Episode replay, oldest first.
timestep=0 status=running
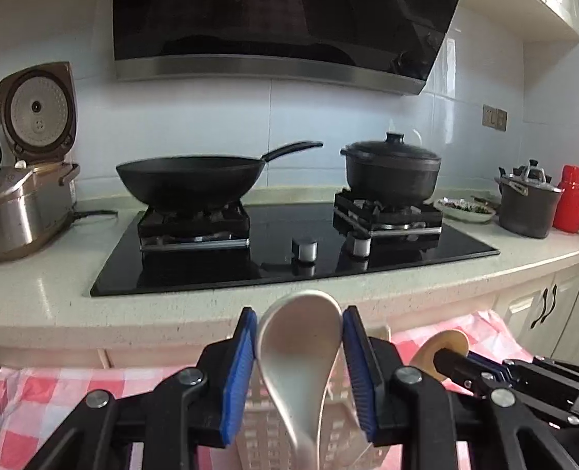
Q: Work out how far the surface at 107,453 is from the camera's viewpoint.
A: about 50 millimetres
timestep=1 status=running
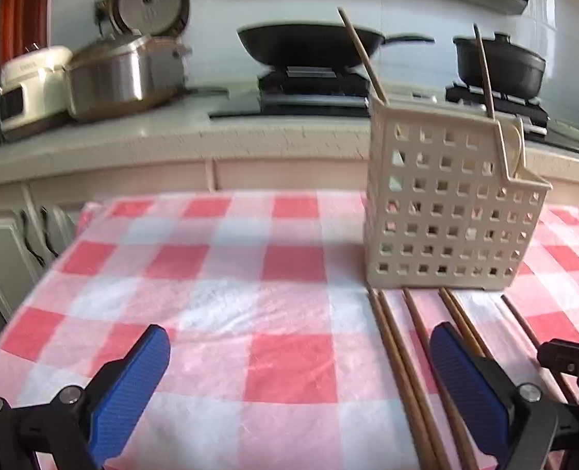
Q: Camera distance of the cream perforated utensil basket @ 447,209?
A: about 214 millimetres
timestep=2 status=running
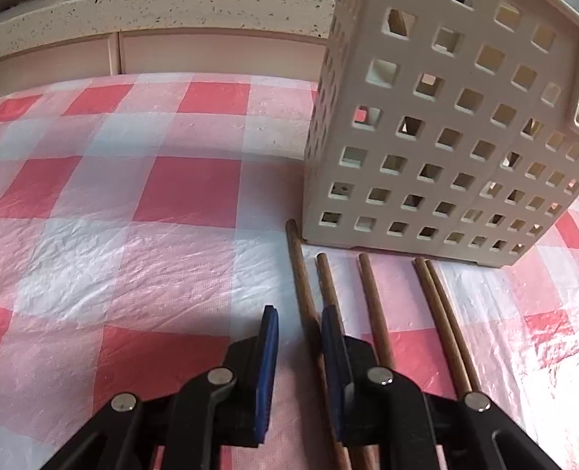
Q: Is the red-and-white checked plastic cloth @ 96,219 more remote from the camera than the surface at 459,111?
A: yes
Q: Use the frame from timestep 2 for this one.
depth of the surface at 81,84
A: about 253 millimetres
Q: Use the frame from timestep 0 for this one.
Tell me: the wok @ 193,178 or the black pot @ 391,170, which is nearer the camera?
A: the wok
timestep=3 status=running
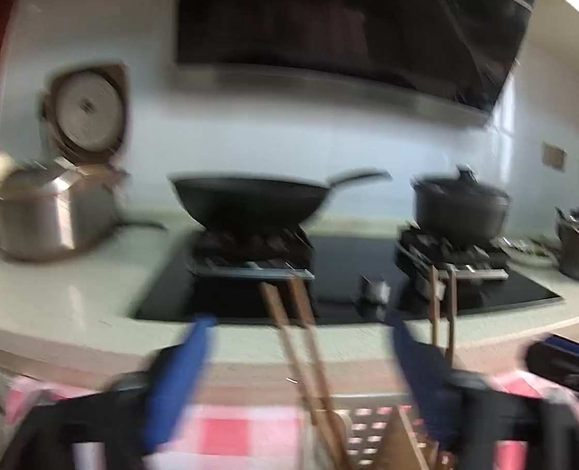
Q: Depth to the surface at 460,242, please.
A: about 598 millimetres
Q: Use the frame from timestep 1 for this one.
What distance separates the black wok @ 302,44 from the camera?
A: about 510 millimetres
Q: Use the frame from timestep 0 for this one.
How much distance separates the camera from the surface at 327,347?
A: about 124 millimetres
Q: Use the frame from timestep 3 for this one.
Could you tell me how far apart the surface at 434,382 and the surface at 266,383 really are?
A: about 294 millimetres
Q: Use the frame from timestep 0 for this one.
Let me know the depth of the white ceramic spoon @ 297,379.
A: about 119 millimetres
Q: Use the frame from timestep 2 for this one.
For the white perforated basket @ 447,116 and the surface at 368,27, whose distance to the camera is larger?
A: the white perforated basket @ 447,116
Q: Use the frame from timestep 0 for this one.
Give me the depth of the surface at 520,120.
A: about 1175 millimetres
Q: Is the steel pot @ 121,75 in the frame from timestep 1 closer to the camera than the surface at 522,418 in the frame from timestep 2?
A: no
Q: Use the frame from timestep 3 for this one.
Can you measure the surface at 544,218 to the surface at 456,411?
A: about 1452 millimetres
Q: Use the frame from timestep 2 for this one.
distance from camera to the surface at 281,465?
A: about 96 millimetres
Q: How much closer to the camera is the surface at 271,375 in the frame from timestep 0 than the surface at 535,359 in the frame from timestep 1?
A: 57 millimetres
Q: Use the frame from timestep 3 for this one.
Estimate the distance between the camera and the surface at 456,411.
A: about 62 millimetres
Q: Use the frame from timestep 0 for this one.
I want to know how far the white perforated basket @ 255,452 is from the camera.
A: about 216 millimetres
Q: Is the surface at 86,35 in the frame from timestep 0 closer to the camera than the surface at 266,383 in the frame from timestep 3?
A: no
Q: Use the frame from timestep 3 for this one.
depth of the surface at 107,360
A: about 303 millimetres
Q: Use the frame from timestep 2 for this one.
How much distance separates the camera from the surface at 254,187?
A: about 186 millimetres
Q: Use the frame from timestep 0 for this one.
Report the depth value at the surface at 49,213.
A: about 559 millimetres
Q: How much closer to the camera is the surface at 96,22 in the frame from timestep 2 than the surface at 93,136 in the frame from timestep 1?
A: 247 millimetres
